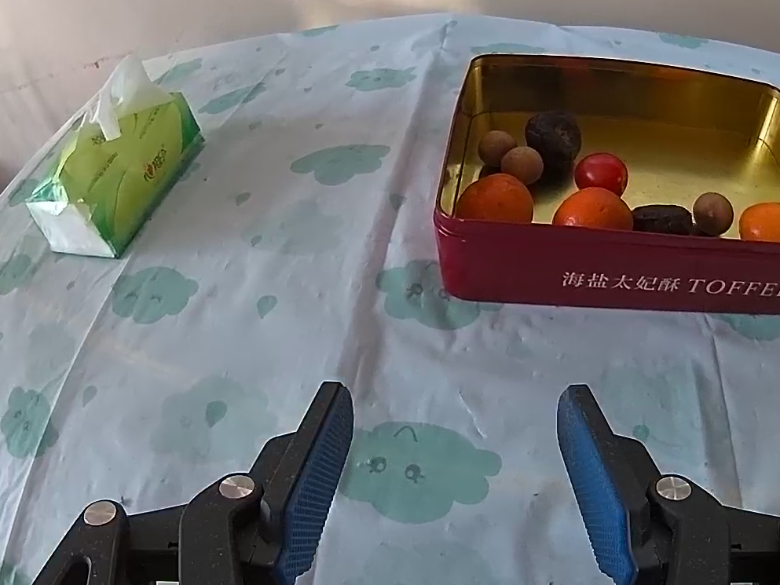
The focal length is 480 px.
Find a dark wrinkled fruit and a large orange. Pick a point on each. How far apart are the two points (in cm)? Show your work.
Dark wrinkled fruit: at (666, 219), depth ≈ 22.7 cm
Large orange: at (496, 198), depth ≈ 23.3 cm
Difference across the image ≈ 8.7 cm
Depth difference = 23.3 - 22.7 = 0.6 cm
Distance = sqrt(difference across the image^2 + depth difference^2) = sqrt(8.7^2 + 0.6^2) = 8.7 cm
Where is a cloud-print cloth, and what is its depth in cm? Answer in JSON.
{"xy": [46, 385], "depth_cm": 21.0}
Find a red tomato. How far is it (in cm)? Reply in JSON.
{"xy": [596, 169], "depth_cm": 26.3}
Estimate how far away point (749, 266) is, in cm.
19.3
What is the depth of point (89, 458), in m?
0.182
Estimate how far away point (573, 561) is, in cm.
15.2
